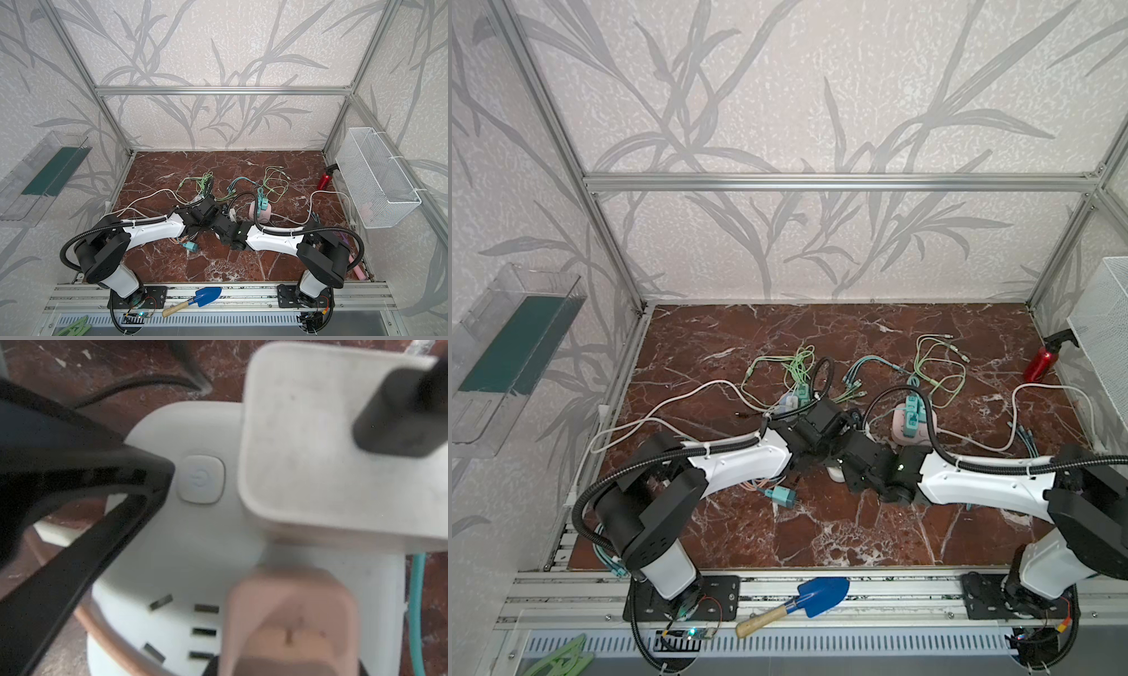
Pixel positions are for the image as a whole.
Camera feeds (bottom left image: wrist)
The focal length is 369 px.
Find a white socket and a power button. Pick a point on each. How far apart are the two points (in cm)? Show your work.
White socket: at (167, 575), depth ≈ 11.5 cm
Power button: at (203, 479), depth ≈ 11.9 cm
Difference across the image ≈ 3.0 cm
Depth difference = 11.9 - 11.5 = 0.4 cm
Straight-line distance = √(difference across the image² + depth difference²) = √(3.0² + 0.4²) = 3.0 cm
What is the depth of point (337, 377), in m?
0.07
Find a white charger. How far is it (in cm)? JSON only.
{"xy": [308, 484], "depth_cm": 6.3}
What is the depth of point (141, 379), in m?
0.16
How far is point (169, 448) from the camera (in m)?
0.12
